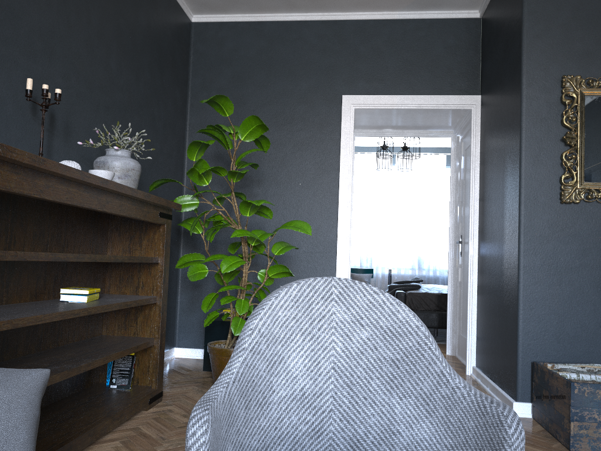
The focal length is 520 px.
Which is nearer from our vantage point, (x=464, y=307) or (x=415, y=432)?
(x=415, y=432)

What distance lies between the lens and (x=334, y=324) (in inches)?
49.8

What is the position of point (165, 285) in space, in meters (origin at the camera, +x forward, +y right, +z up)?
(3.07, -0.79, -0.30)

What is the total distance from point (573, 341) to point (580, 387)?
64cm

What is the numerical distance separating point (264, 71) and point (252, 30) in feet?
1.28

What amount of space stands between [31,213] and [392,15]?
132 inches

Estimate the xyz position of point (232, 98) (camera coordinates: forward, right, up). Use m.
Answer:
(4.55, -0.60, 1.18)

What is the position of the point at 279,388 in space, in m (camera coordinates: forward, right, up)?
(1.18, -0.05, -0.35)

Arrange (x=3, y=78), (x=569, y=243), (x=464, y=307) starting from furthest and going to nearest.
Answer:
1. (x=464, y=307)
2. (x=569, y=243)
3. (x=3, y=78)

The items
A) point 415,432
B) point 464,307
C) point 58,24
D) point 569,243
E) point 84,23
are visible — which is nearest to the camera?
point 415,432

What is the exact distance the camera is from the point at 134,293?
3097mm

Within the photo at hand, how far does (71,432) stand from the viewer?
2.20m

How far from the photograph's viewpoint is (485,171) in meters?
4.05

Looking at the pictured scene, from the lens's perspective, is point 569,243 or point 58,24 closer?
point 58,24

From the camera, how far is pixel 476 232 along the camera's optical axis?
4214mm

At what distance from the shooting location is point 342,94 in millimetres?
4444

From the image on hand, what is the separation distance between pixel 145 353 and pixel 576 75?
3.07m

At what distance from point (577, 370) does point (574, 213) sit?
3.03 ft

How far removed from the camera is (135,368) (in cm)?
307

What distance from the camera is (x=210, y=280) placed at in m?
4.48

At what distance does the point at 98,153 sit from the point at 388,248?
6392mm

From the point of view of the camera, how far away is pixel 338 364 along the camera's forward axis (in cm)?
125
